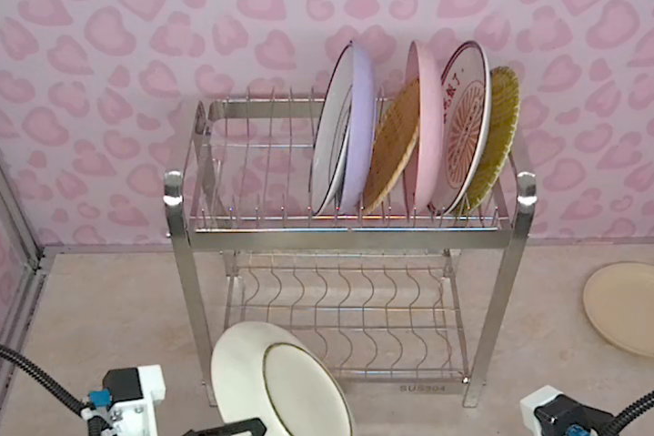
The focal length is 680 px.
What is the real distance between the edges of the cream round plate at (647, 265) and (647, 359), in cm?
19.5
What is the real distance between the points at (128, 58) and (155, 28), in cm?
6.5
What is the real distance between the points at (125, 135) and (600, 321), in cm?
82.0
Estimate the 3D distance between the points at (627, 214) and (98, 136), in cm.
91.6
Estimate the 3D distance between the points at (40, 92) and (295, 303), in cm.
50.2
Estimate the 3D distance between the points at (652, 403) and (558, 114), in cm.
69.2
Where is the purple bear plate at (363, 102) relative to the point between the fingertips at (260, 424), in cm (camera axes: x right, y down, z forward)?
10.0, -31.9, 6.6
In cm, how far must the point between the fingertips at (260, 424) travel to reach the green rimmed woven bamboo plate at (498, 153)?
37.9
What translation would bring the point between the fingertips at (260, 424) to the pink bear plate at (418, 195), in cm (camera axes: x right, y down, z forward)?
16.3, -23.1, 11.1
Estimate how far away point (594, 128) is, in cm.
108.9
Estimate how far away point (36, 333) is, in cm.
112.3
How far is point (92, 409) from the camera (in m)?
0.558
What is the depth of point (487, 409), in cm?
101.9
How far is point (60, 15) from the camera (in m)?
0.937
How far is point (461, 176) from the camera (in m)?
0.724
